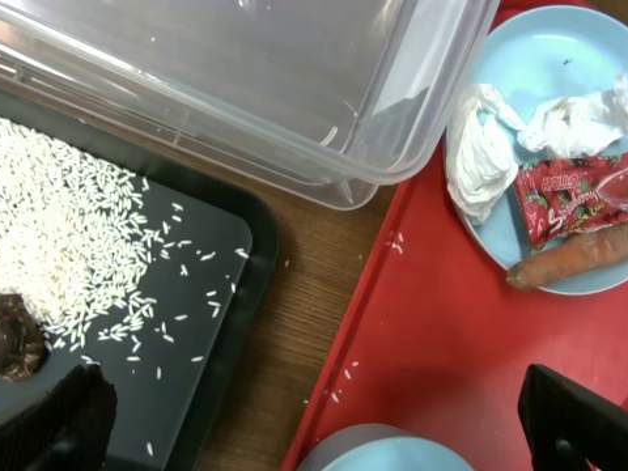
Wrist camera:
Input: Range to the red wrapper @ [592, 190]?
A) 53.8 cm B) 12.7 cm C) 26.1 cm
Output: C
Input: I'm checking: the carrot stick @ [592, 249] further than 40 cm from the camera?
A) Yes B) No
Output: B
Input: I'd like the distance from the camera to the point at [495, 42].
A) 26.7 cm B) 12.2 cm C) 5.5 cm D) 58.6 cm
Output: A
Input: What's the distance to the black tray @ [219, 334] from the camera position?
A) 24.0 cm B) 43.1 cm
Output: A
